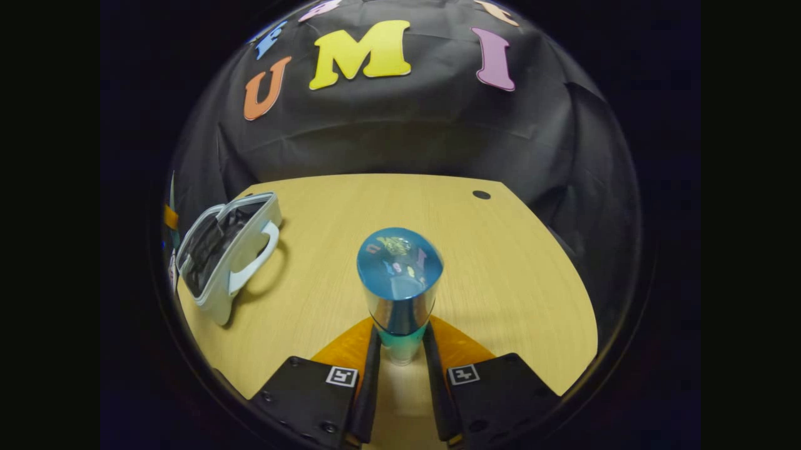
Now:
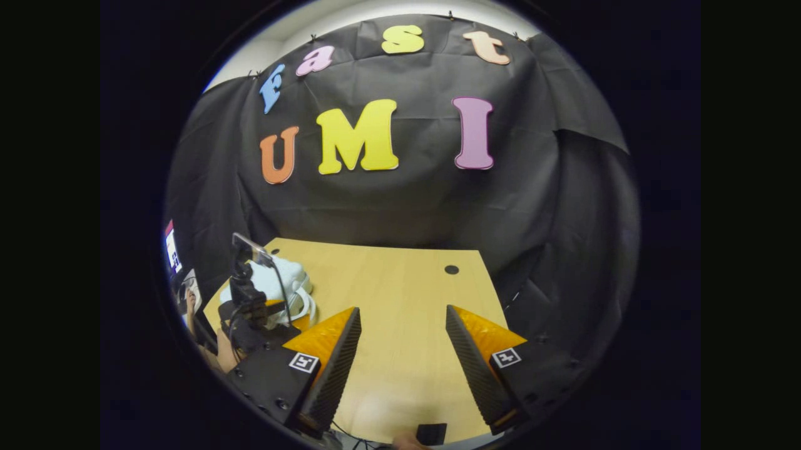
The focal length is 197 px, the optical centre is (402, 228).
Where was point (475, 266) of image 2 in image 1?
[507, 195]
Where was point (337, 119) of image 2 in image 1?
[339, 37]
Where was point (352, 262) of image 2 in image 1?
[343, 190]
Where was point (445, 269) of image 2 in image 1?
[473, 193]
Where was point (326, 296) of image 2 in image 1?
[303, 230]
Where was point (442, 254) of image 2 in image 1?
[462, 181]
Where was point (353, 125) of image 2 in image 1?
[357, 39]
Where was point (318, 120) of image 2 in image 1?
[316, 42]
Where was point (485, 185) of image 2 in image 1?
[506, 111]
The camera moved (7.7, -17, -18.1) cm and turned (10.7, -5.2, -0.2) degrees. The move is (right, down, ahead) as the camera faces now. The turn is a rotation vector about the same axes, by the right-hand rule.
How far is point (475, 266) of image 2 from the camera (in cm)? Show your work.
Match in image 1: (507, 195)
Lens distortion: too large to triangulate
Depth by eye: about 66.8 cm
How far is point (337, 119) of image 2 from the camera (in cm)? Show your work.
Match in image 1: (339, 37)
Lens distortion: too large to triangulate
Depth by eye: about 63.6 cm
